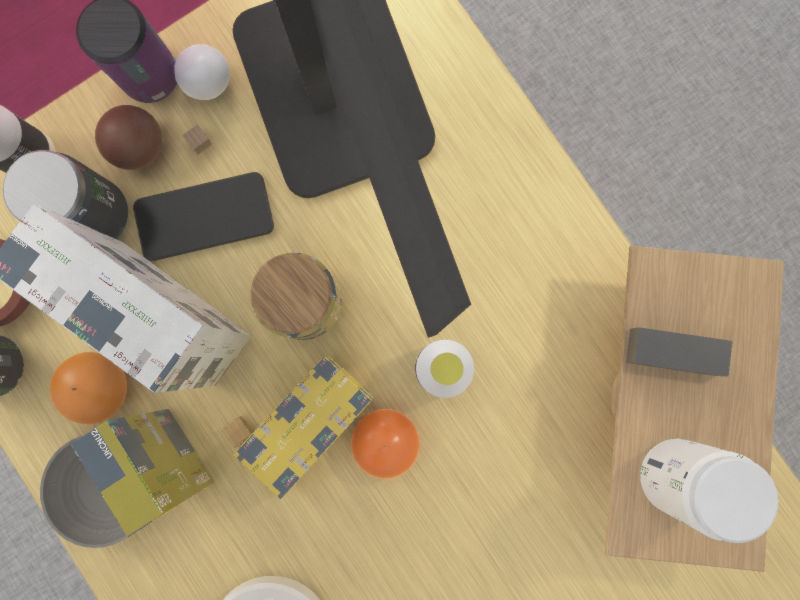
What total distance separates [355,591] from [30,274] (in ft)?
1.472

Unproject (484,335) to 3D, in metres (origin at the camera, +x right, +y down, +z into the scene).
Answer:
(0.090, 0.038, 0.849)

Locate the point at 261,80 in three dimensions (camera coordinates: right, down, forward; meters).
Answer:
(-0.149, -0.237, 0.862)

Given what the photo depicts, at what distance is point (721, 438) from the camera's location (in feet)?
2.387

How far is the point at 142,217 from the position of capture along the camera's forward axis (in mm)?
852

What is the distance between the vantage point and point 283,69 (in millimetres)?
863

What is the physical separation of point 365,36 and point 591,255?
21.34 inches

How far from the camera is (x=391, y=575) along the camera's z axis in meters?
0.829

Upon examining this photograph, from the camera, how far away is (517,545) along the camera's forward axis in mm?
831

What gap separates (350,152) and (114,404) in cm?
35.5

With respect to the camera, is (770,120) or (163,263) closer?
(163,263)

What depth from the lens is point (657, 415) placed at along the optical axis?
0.729 m

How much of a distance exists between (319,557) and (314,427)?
6.27 inches

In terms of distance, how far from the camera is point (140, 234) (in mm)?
850

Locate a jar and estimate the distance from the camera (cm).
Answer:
[295,296], 75.0 cm

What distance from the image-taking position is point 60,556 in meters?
1.599

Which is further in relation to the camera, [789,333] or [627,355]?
[789,333]

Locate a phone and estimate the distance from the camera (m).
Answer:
(203, 216), 0.852 m

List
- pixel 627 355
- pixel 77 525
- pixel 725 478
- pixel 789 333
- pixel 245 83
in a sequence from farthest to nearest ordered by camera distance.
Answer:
1. pixel 789 333
2. pixel 245 83
3. pixel 77 525
4. pixel 627 355
5. pixel 725 478
